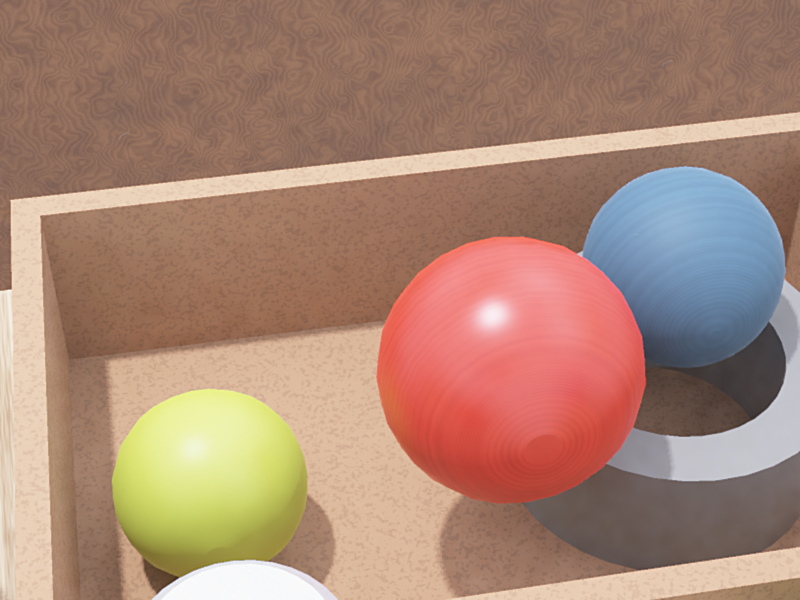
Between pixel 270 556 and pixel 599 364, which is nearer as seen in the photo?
pixel 599 364

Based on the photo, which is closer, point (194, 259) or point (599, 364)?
point (599, 364)

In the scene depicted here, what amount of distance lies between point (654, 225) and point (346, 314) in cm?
14.9

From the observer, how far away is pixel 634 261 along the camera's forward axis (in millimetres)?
513

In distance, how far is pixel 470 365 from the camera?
452mm

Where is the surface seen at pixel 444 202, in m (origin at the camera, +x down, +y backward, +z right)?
(-0.035, -0.586, 0.016)

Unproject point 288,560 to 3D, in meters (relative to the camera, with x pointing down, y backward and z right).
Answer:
(0.087, -0.542, -0.037)

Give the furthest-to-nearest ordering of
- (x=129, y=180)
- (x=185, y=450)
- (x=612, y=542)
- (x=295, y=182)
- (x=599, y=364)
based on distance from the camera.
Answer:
(x=129, y=180)
(x=295, y=182)
(x=612, y=542)
(x=185, y=450)
(x=599, y=364)

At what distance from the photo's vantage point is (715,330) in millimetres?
514

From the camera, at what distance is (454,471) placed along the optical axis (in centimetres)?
46.8

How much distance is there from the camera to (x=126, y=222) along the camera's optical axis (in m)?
0.566

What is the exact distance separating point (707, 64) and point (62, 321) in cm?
62.3

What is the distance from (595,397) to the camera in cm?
45.8

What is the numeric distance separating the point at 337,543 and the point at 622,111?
2.039ft

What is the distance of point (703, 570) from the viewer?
17.78 inches

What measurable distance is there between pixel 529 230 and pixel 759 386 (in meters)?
0.102

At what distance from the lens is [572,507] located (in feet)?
1.752
